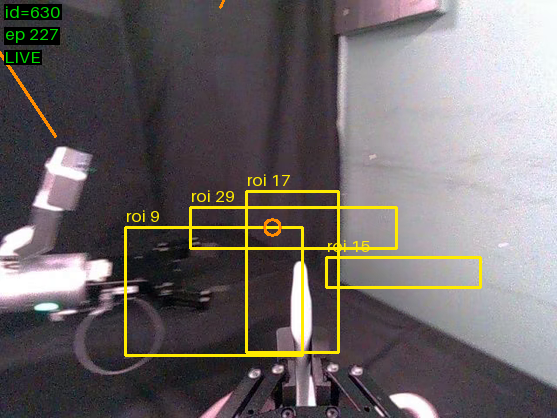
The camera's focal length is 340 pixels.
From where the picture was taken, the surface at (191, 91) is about 79.4 cm away.
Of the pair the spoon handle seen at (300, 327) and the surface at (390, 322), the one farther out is the surface at (390, 322).
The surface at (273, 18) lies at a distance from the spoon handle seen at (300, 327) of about 83.4 cm.
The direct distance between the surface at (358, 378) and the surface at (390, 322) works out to 40.7 cm.
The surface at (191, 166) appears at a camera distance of 85.4 cm.
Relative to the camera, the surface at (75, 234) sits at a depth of 76.8 cm.
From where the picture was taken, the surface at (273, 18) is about 80.8 cm away.
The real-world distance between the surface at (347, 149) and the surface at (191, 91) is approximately 42.6 cm.
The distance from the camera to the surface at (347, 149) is 92.4 cm.
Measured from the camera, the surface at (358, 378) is 11.9 cm away.
